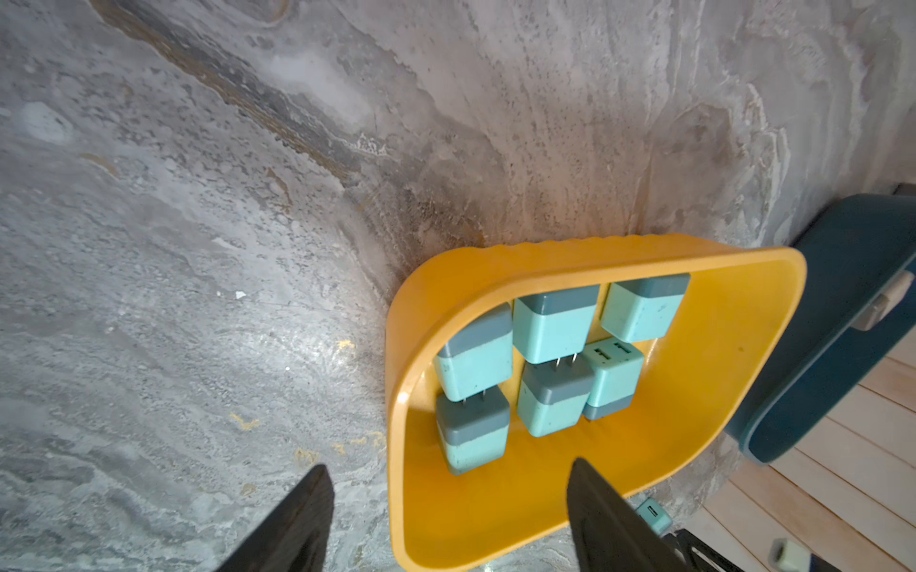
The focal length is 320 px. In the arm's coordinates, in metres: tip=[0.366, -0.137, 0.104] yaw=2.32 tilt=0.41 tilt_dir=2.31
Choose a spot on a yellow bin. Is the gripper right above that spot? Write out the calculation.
Yellow bin: pixel (397, 397)
Where the gripper would land: (383, 320)
Error right in the image ≈ -0.010 m (measured parallel to the ground, though from here the point appears right of the landing spot)
Error up in the image ≈ 0.013 m (measured parallel to the ground, though from here the point appears below the landing spot)
Image right, in the arm's axes = (cos(yaw), sin(yaw)) = (cos(2.32), sin(2.32)) = (-0.681, 0.732)
Image up, in the arm's axes = (-sin(yaw), cos(yaw)) = (-0.732, -0.681)
Move = error right × image right + error up × image up = -0.010 × (-0.681, 0.732) + 0.013 × (-0.732, -0.681) = (-0.003, -0.016) m
Target = tip + move = (0.366, -0.137) + (-0.003, -0.016) = (0.363, -0.153) m
Distance to move = √((-0.003)² + (-0.016)²) = 0.016 m
Lined up (within 0.02 m)? 0.016 < 0.02, so yes
